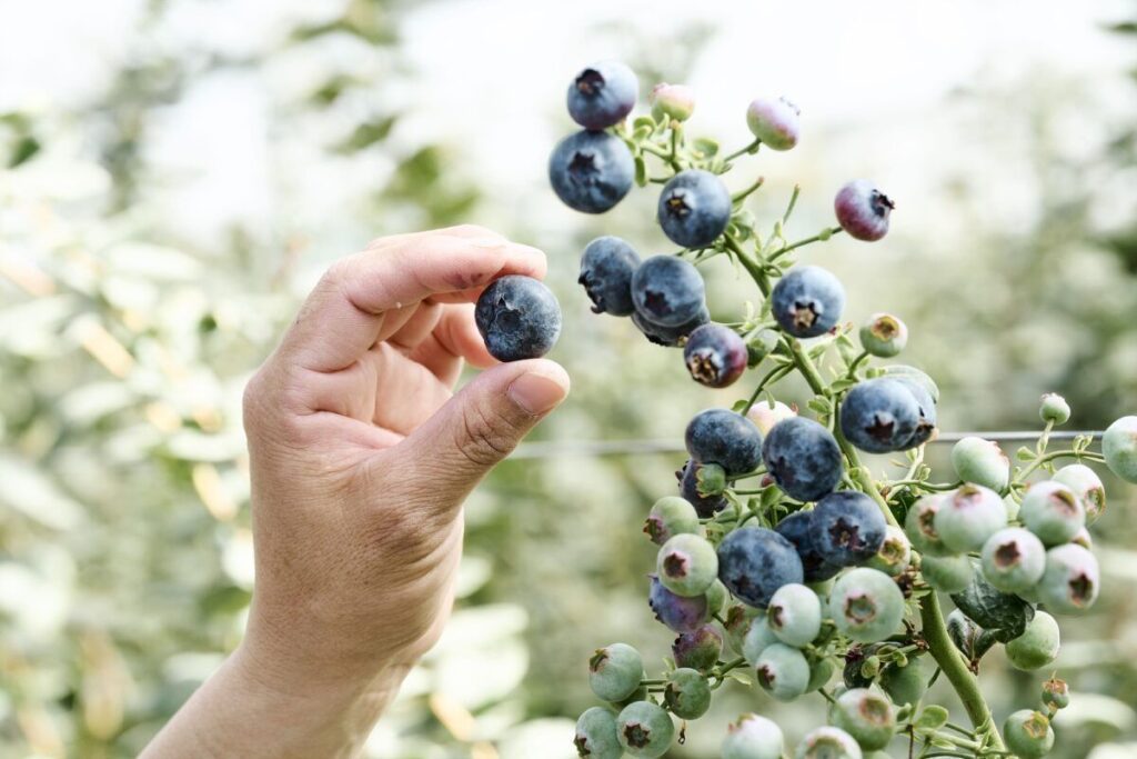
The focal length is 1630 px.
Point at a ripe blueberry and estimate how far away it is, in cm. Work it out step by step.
Pixel: (757, 565)
Edges: (718, 560), (801, 568)
Apparent size = √((801 − 718)² + (568 − 560)²) = 83 px
Actual size ≈ 1.8 cm
Distance from the camera = focal length × actual size ÷ apparent size = 1630 × 1.8 ÷ 83 = 35.3 cm
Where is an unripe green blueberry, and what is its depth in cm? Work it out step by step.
Pixel: (866, 605)
Edges: (839, 577), (894, 631)
Apparent size = √((894 − 839)² + (631 − 577)²) = 77 px
Actual size ≈ 1.6 cm
Distance from the camera = focal length × actual size ÷ apparent size = 1630 × 1.6 ÷ 77 = 33.9 cm
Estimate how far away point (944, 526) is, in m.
0.347
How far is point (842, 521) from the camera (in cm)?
34.8
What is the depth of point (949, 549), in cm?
34.9
